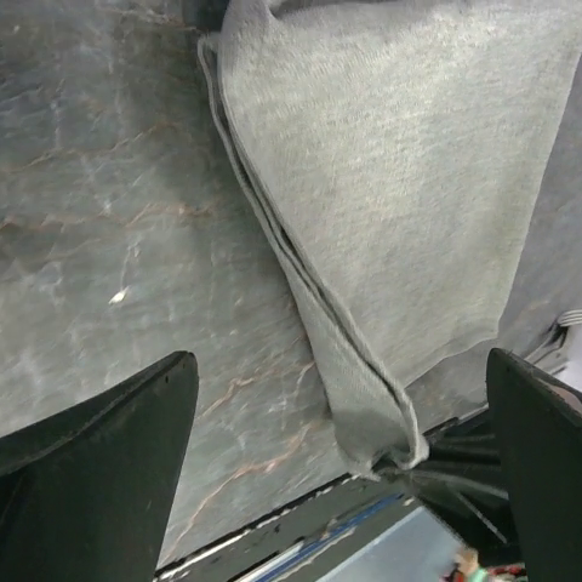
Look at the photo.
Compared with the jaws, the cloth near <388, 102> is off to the right.
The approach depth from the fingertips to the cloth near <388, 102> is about 11.1 cm.
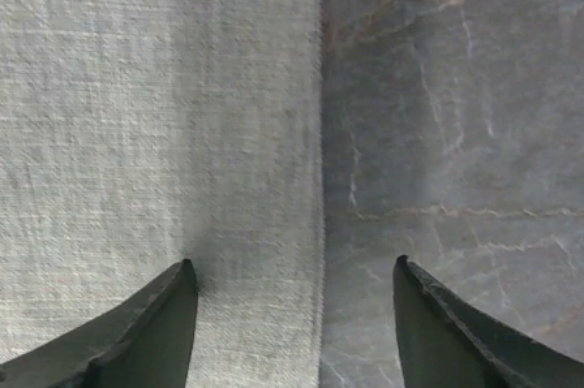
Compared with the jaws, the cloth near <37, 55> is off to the left.
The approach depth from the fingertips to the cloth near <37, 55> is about 2.2 cm.
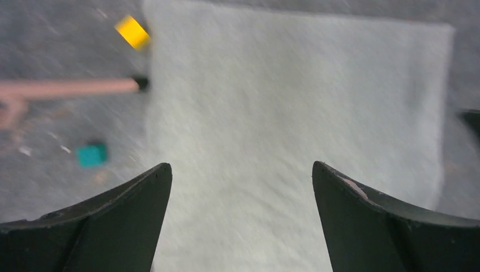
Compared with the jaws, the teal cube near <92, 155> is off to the left.
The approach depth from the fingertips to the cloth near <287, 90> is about 20.5 cm.
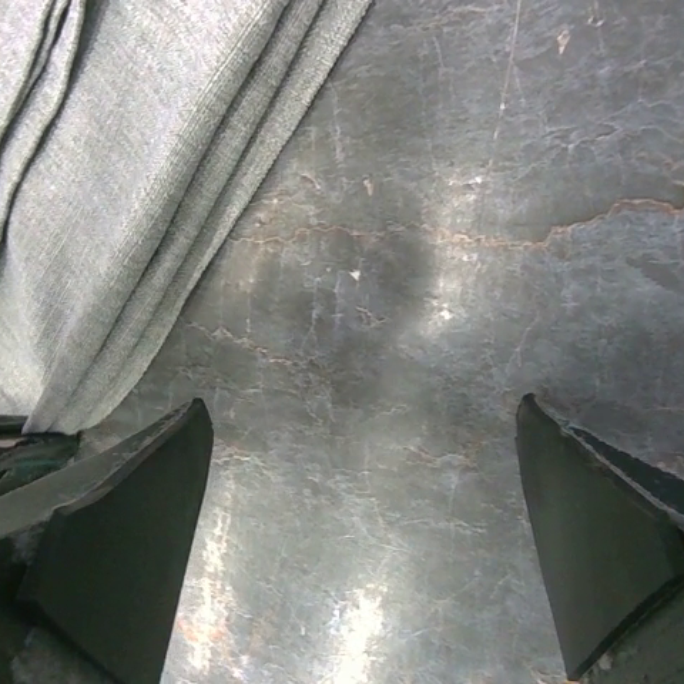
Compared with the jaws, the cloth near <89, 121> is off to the left.
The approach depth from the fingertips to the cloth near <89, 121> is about 11.4 cm.
